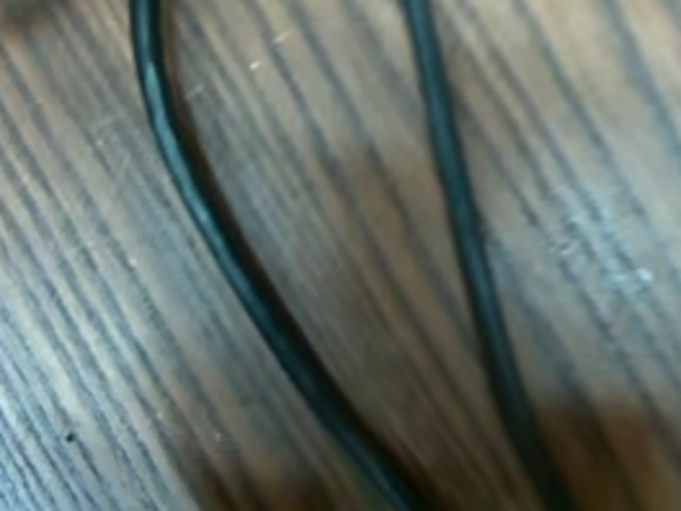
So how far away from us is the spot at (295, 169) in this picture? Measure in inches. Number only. 5.0
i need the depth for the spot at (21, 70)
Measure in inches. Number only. 5.1
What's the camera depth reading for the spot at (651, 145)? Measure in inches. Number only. 4.8
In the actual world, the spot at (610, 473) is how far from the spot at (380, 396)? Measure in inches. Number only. 1.4
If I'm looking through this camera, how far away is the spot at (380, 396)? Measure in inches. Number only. 5.0
